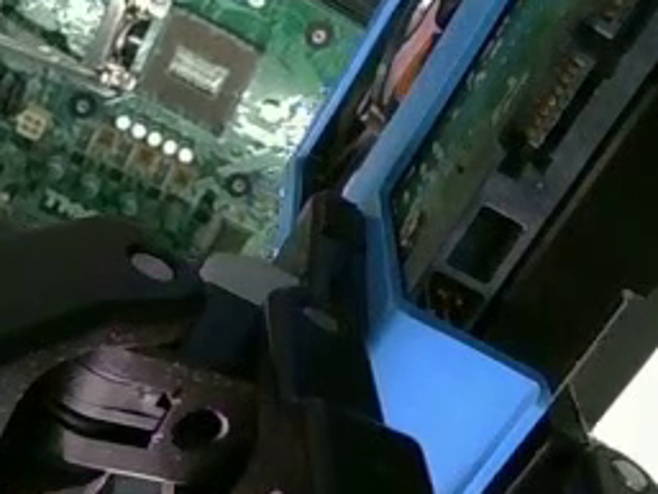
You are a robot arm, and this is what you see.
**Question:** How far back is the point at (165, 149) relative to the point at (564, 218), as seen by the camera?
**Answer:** 12.5 inches

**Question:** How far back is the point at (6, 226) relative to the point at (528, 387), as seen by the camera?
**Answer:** 13.4 inches

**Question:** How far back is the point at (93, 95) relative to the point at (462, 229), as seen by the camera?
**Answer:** 12.2 inches

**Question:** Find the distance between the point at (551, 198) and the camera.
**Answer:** 5.2 inches

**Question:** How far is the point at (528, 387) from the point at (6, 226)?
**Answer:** 15.1 inches

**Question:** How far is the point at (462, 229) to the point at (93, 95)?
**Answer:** 13.3 inches

